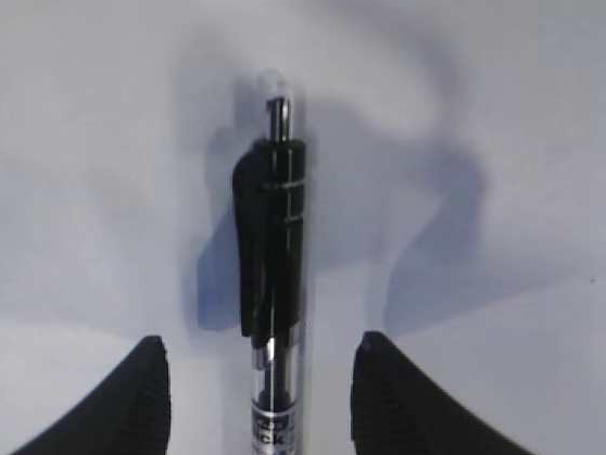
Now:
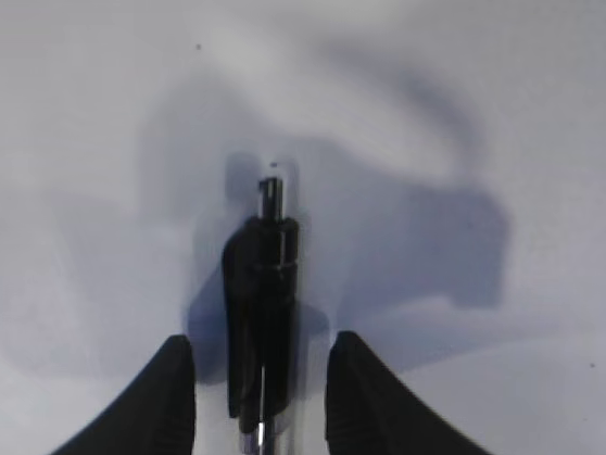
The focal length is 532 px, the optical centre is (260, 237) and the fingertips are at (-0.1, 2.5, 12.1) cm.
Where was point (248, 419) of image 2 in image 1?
[259, 337]
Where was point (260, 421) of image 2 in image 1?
[271, 337]
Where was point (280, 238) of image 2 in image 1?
[288, 157]
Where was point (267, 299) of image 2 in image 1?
[276, 216]
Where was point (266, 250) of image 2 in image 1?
[274, 170]
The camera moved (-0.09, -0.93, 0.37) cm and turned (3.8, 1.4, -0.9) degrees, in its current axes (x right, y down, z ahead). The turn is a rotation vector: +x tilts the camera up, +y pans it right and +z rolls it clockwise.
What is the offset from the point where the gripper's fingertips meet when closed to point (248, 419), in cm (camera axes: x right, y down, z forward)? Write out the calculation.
Match in image 1: (259, 337)
Lens distortion: small
With the camera's turn undone = (259, 337) rotated by (-3.8, -1.4, 0.9) degrees = (244, 374)
Shift in y = 374 - 419 = -45 px
Pixels from centre = 374 - 237 = 137 px
Depth = (focal length · move down - pixels from centre · move ahead) / shift = (532 · (-0.93) - 137 · 0.37) / (-45) = (-494.76 - 50.69) / (-45) = -545.45 / (-45) = 12.1 cm
Right of the camera = (x - centre x) · depth / focal length = (248 - 260) · 12.1 / 532 = -0.3 cm
Down from the camera = (y - centre y) · depth / focal length = (419 - 237) · 12.1 / 532 = 4.1 cm
Offset = (right, down, depth) - fingertips = (-0.3, 4.1, 12.1) - (-0.1, 2.5, 12.1) = (-0.2, 1.6, 0.0) cm
Between the fingers? maybe
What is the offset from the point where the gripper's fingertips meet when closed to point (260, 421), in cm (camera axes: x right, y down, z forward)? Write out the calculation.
Match in image 1: (271, 337)
Lens distortion: small
With the camera's turn undone = (271, 337) rotated by (-3.8, -1.4, 0.9) degrees = (256, 374)
Shift in y = 374 - 421 = -47 px
Pixels from centre = 374 - 237 = 137 px
Depth = (focal length · move down - pixels from centre · move ahead) / shift = (532 · (-0.93) - 137 · 0.37) / (-47) = (-494.76 - 50.69) / (-47) = -545.45 / (-47) = 11.6 cm
Right of the camera = (x - centre x) · depth / focal length = (260 - 260) · 11.6 / 532 = 0.0 cm
Down from the camera = (y - centre y) · depth / focal length = (421 - 237) · 11.6 / 532 = 4.0 cm
Offset = (right, down, depth) - fingertips = (0.0, 4.0, 11.6) - (-0.1, 2.5, 12.1) = (0.1, 1.5, -0.5) cm
Between the fingers? maybe
